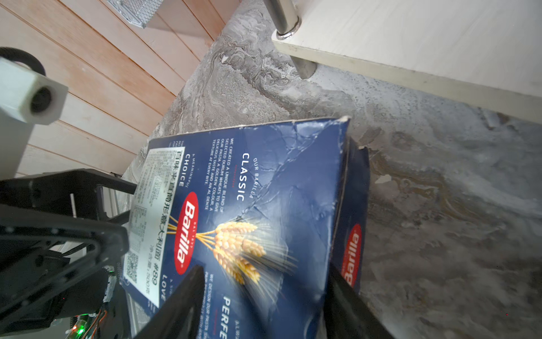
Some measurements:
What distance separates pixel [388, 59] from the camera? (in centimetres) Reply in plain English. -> The distance from the camera to pixel [388, 59] is 13.6 centimetres.
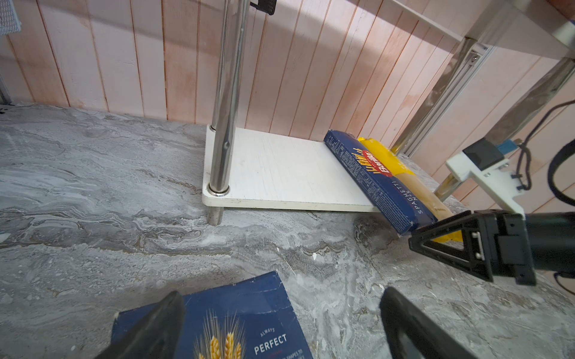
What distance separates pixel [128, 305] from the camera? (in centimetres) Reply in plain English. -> The distance from the camera to pixel [128, 305] is 21.1 centimetres.
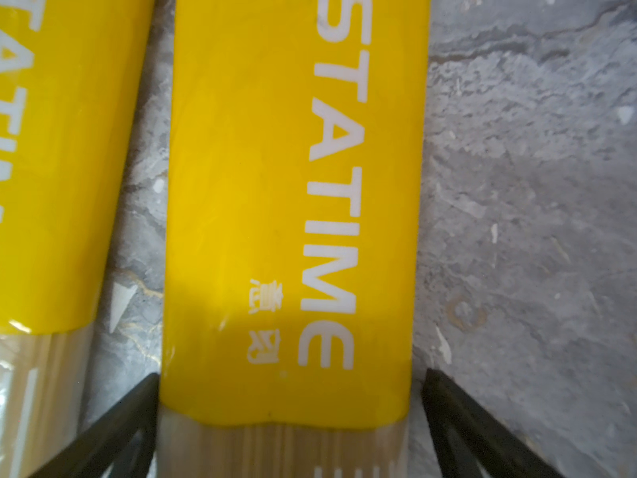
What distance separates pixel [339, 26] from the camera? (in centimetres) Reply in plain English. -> The distance from the camera to pixel [339, 26] is 7.4 centimetres.
